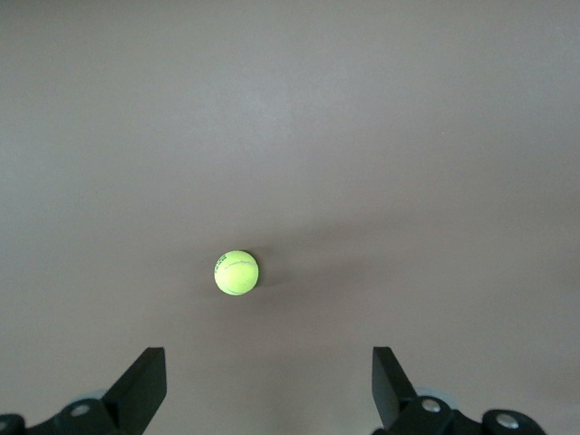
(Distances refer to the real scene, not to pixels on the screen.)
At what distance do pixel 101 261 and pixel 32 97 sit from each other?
262 mm

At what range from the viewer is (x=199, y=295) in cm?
57.5

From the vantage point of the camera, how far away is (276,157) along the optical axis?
53.4 centimetres

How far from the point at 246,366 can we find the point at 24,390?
0.39 meters

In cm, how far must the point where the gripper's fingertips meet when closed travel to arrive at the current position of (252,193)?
39.8

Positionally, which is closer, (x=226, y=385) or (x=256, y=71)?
(x=256, y=71)

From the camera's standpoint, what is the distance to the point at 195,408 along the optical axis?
0.61 metres

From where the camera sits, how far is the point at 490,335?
0.60 meters

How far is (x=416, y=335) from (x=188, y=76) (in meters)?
0.55

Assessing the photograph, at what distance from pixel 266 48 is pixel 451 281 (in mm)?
466

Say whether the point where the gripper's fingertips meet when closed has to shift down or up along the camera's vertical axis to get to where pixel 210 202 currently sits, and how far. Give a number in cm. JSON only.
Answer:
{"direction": "up", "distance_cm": 9.2}

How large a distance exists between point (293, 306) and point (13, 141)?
49.7 cm

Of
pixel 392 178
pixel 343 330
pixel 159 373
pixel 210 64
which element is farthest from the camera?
pixel 343 330

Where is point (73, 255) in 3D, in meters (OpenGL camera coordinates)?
(-0.350, -0.054, -0.557)

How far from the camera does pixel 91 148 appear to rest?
0.53 metres

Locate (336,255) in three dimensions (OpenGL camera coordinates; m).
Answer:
(0.071, -0.054, -0.566)

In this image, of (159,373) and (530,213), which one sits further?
(530,213)

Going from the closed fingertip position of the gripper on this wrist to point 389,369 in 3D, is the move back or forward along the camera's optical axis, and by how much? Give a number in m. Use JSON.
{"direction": "back", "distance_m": 0.037}

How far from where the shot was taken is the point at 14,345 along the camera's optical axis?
0.58 m

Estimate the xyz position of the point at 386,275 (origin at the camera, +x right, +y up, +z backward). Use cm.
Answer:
(15.3, -8.9, -57.4)

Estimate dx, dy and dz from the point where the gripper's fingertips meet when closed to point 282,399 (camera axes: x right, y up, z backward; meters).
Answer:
(-0.008, -0.250, -0.450)

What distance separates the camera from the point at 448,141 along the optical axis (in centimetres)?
53.5

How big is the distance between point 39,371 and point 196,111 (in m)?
0.52

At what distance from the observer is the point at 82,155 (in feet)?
1.73

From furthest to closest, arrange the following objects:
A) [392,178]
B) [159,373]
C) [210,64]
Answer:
[392,178] → [210,64] → [159,373]

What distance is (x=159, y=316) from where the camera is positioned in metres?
0.58
